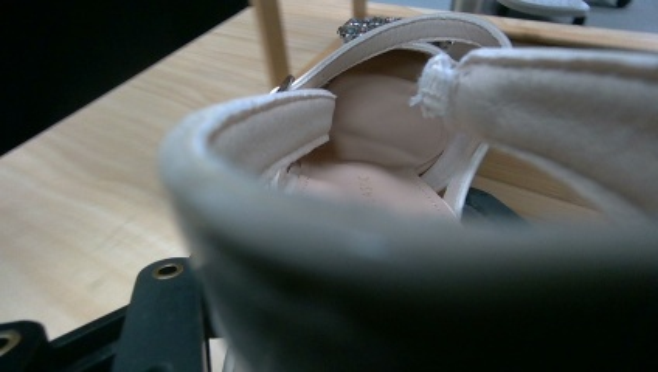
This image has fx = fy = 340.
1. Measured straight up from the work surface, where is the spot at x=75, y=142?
0.0 cm
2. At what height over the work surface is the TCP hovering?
6.3 cm
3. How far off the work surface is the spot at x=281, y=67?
3.2 cm
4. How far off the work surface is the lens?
15.2 cm
